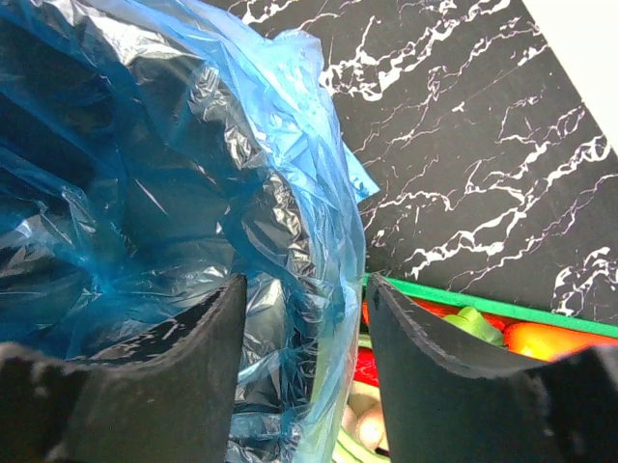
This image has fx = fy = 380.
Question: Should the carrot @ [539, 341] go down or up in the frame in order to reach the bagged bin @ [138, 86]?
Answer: up

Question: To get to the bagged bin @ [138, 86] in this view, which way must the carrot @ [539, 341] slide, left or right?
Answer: left

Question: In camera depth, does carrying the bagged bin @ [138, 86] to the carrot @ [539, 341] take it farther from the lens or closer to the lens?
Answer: farther

